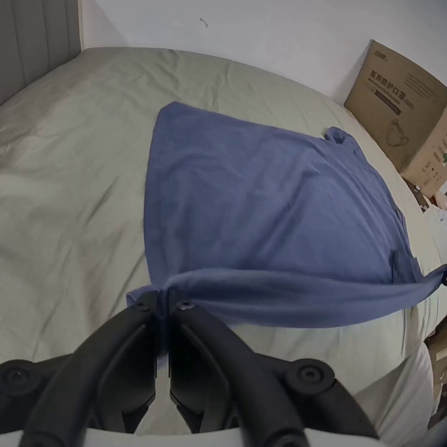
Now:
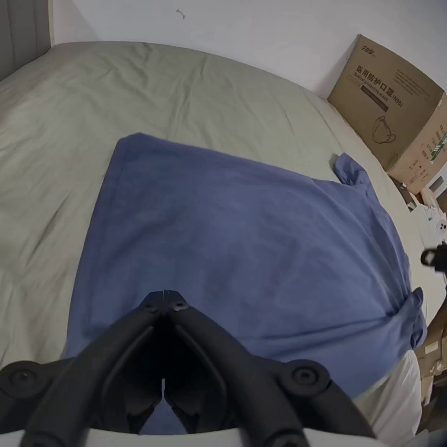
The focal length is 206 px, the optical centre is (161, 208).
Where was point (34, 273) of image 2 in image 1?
[92, 234]
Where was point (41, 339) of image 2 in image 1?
[96, 291]
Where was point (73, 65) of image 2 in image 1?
[108, 68]
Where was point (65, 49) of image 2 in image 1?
[96, 53]
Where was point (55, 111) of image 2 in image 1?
[99, 107]
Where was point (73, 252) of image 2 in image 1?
[128, 216]
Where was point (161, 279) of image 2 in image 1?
[205, 240]
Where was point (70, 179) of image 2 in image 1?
[121, 160]
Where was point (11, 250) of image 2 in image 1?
[69, 215]
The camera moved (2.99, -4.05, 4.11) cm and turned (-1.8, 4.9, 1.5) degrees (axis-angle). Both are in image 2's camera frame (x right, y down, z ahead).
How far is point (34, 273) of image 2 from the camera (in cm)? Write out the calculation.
In image 1: (92, 234)
Lens distortion: too large to triangulate
Estimated depth ≈ 17.2 cm
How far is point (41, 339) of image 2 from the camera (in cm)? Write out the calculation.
In image 1: (96, 291)
Lens distortion: too large to triangulate
Estimated depth ≈ 13.8 cm
